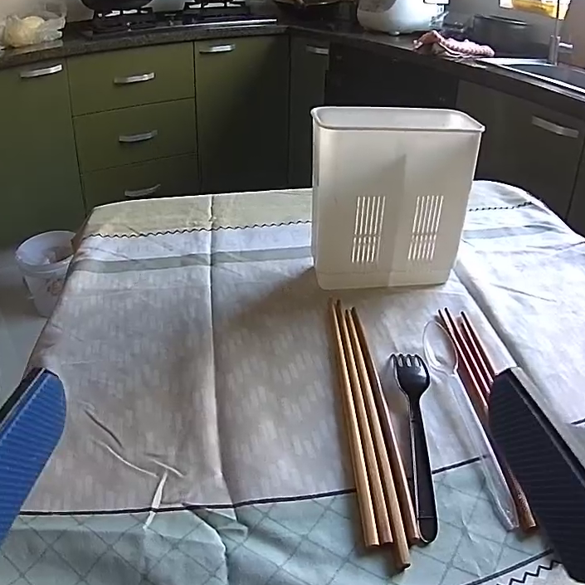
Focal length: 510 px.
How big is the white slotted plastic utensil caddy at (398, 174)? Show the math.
True size ≈ 16.3 cm
Opposite edges: (398, 108), (398, 285)
Size in the image = 285 - 108 = 177 px
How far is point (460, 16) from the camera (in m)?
1.694
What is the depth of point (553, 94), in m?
0.984
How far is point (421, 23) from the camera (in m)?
1.626
